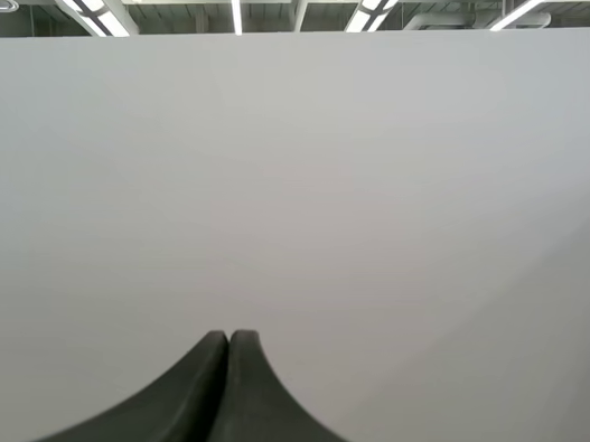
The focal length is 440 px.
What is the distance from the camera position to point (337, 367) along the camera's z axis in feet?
1.495

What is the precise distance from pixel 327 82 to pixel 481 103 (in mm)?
157

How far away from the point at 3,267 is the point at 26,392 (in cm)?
13.1

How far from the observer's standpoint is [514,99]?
1.457 ft

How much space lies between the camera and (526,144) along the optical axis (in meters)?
0.450

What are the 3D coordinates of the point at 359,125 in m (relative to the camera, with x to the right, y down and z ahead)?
(0.064, -0.094, 0.434)

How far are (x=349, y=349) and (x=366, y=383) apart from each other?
0.139ft

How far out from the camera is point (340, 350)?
454 mm

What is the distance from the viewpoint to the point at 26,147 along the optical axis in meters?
0.412

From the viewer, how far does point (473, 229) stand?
0.454m

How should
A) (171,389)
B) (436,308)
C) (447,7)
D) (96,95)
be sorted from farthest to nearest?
(447,7), (436,308), (96,95), (171,389)

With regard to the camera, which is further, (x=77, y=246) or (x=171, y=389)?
(x=77, y=246)

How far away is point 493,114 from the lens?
444 millimetres

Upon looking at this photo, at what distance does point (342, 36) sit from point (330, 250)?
209 mm

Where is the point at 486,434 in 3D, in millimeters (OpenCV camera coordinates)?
(212, 237, 477)

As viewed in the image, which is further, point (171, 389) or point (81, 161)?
point (81, 161)

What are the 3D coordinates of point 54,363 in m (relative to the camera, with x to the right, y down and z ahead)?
(-0.247, 0.146, 0.430)

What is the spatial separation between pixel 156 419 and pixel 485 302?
46.0 cm

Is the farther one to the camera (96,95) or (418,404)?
(418,404)

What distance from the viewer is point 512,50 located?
1.441 ft

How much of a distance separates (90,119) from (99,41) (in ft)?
0.241

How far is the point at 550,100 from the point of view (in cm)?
44.7

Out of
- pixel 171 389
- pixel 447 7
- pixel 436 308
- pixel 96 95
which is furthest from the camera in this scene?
pixel 447 7
